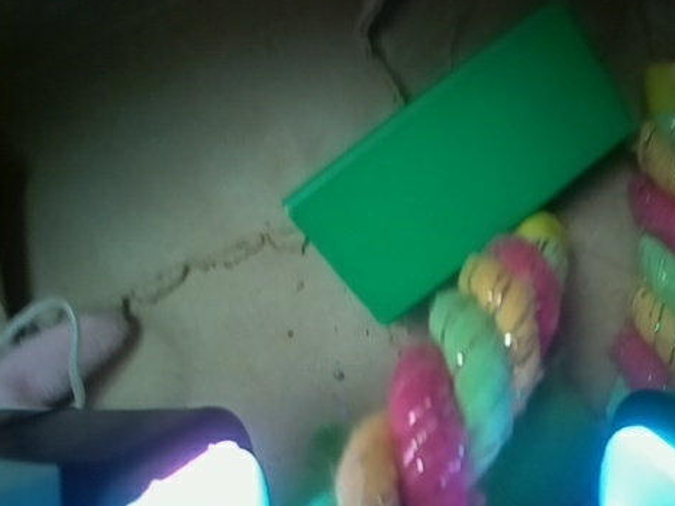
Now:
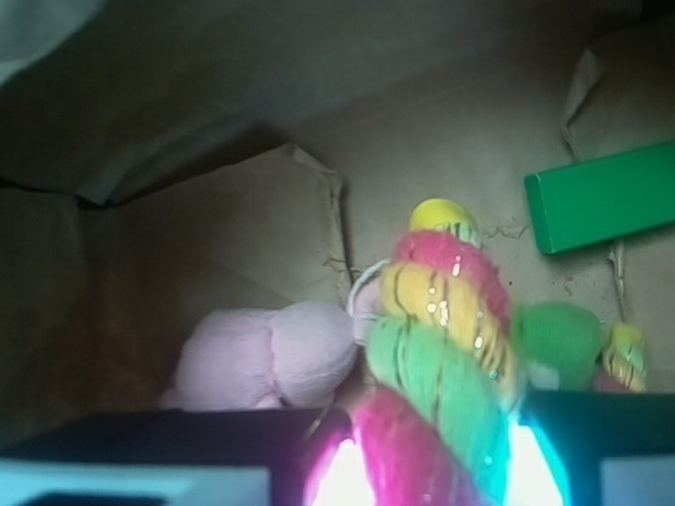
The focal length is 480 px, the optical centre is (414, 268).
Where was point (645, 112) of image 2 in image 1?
[531, 9]
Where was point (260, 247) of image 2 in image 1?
out of view
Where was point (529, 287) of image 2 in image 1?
[327, 344]
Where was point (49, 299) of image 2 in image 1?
out of view
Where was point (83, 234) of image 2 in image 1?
out of view
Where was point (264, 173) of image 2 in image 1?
out of view
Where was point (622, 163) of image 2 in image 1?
[460, 97]
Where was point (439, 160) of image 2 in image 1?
[168, 118]
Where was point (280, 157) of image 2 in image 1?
out of view
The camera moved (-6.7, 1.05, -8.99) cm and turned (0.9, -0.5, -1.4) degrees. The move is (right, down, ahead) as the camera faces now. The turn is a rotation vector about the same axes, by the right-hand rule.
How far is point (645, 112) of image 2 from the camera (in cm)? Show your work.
In image 1: (531, 9)
Lens distortion: too large to triangulate
Depth ≈ 19.1 cm
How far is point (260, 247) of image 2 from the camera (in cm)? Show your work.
In image 1: out of view, so can't triangulate
Depth ≈ 20.1 cm
